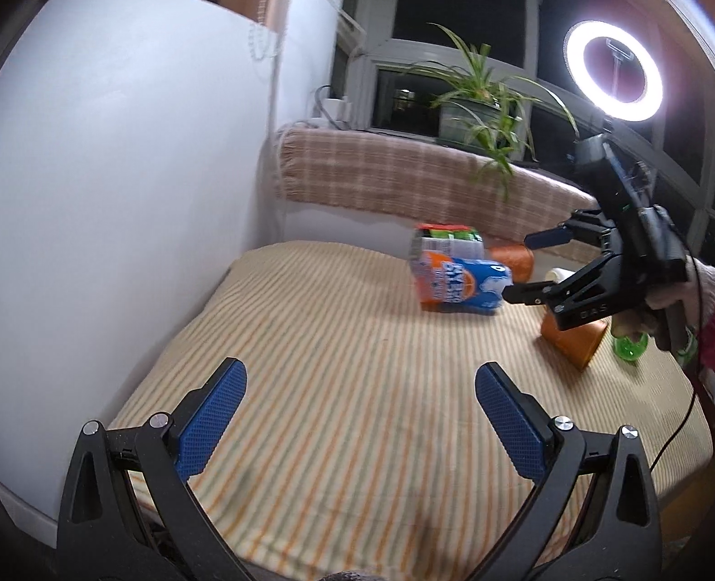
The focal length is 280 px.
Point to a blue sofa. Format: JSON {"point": null}
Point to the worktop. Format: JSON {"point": [339, 360]}
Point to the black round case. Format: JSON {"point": null}
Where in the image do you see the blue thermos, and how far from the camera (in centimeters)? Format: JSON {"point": null, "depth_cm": null}
